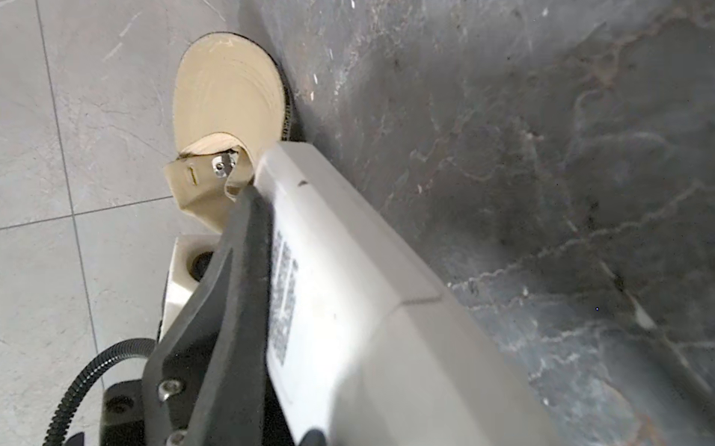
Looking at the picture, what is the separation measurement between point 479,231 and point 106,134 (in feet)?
1.751

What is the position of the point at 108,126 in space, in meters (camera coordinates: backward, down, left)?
(-0.578, -0.102, 0.262)

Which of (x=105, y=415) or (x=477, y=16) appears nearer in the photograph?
(x=477, y=16)

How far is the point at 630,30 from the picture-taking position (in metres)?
0.081

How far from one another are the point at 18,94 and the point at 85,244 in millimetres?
159

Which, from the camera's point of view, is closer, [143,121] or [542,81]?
[542,81]

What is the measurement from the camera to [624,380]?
10.4 cm

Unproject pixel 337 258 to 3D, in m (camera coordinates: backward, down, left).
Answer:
(-0.102, 0.006, 0.003)

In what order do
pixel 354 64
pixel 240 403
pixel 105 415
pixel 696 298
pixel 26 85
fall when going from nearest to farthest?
pixel 696 298 → pixel 240 403 → pixel 105 415 → pixel 354 64 → pixel 26 85

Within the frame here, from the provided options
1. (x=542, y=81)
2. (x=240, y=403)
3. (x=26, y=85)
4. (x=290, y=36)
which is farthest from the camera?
(x=26, y=85)

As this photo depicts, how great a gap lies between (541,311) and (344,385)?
6.1cm

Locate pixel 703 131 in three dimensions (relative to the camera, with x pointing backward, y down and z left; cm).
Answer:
(-7.3, -1.4, -5.6)

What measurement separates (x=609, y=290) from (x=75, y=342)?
571mm

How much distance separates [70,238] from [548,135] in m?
0.562

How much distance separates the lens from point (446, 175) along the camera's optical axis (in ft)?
0.515

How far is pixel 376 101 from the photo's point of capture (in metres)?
0.198

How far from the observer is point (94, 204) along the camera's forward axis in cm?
57.0

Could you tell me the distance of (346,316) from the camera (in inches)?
3.62

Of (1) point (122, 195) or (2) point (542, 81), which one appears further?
(1) point (122, 195)

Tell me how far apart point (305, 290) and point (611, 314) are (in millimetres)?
65

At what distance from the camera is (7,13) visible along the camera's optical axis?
55.8cm

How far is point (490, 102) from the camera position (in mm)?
127

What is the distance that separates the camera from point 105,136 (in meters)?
0.577
